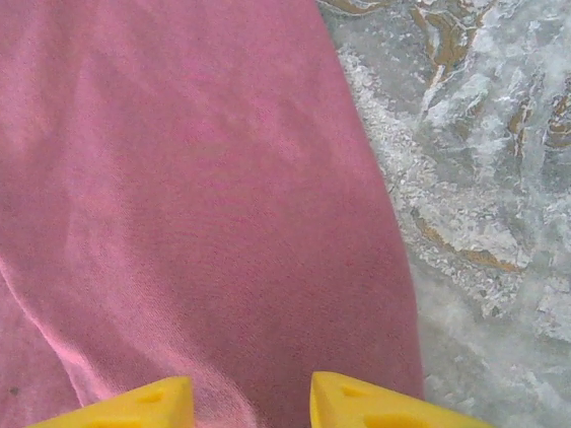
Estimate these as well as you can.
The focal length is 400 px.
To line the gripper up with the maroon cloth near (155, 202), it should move 38 millimeters to the left and 18 millimeters up.
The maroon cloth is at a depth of 161 millimeters.
